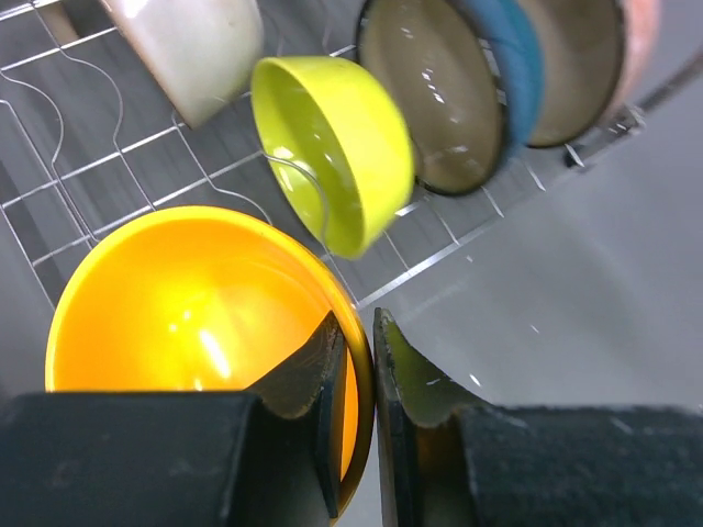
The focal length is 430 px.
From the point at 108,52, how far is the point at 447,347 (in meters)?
0.341

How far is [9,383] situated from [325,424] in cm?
29.3

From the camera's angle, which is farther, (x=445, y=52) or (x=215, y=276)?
(x=445, y=52)

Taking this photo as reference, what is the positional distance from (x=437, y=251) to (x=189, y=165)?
196 millimetres

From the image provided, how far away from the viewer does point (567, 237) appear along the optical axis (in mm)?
343

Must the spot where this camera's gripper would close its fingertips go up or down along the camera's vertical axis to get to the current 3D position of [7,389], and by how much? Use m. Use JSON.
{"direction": "down", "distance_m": 0.060}

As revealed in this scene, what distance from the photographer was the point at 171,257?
0.155m

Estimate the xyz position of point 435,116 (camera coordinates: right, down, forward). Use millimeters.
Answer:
(51, -95, 276)

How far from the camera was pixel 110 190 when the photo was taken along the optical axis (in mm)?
304

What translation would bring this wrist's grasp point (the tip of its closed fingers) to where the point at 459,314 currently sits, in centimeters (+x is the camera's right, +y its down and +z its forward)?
(7.5, 1.8, 16.9)

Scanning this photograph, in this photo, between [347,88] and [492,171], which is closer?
[347,88]

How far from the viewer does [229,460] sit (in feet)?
0.110

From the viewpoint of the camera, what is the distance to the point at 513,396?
31.1 centimetres

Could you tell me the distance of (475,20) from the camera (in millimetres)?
182

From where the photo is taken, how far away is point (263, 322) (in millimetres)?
171

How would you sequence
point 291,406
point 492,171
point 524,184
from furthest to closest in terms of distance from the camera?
point 524,184 → point 492,171 → point 291,406

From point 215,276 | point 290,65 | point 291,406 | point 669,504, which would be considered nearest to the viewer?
point 669,504

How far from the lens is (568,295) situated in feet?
1.090

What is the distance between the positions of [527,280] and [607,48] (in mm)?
163

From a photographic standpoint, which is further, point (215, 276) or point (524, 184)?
point (524, 184)

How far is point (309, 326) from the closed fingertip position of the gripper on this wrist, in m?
0.026

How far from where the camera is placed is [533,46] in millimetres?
199

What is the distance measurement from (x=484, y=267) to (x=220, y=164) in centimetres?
21.4

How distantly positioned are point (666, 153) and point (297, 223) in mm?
327

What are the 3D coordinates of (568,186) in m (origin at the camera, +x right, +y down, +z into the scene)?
(0.175, -0.065, 0.353)

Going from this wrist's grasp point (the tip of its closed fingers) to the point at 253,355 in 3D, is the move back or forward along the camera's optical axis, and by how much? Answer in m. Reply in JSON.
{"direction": "forward", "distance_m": 0.023}

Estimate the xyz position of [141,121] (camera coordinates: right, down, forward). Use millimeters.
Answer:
(-161, -107, 317)
